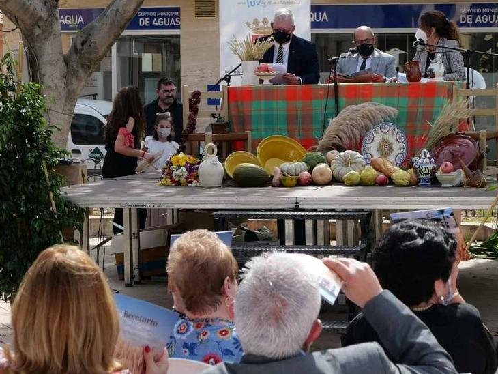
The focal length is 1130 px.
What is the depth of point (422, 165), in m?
8.36
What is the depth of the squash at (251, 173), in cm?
854.7
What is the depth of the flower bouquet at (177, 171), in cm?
899.2
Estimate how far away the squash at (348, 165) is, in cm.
867.2
